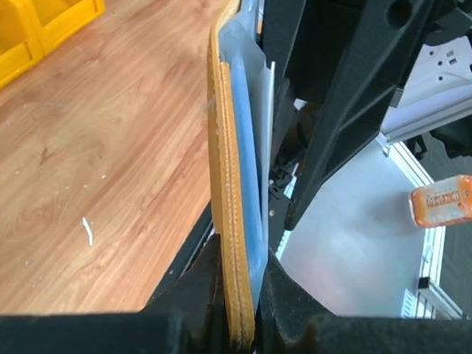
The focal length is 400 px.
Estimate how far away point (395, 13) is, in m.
0.134
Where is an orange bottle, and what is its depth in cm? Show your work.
Position in the image: (451, 202)
Endpoints: (455, 176), (464, 221)
Size in the image = √((464 - 455)² + (221 - 176)²) = 46 px
True size ≈ 10.1 cm
Distance from the camera = focal length · true size / size in the image = 400 · 10.1 / 46 = 87.8 cm
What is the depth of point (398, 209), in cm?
91.9
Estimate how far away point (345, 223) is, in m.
0.778
